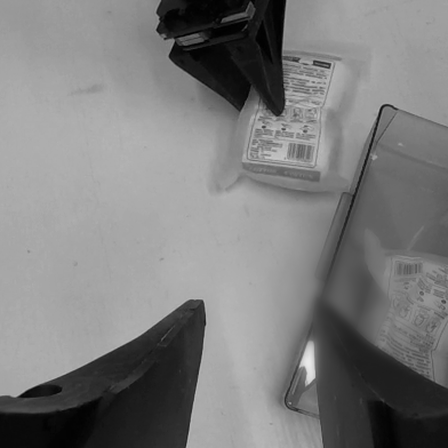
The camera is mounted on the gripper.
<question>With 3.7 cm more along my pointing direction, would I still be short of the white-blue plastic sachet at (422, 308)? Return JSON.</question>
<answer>{"result": true}</answer>
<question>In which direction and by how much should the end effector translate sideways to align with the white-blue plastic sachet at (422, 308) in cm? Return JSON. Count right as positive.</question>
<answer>{"right_cm": 10.4}</answer>
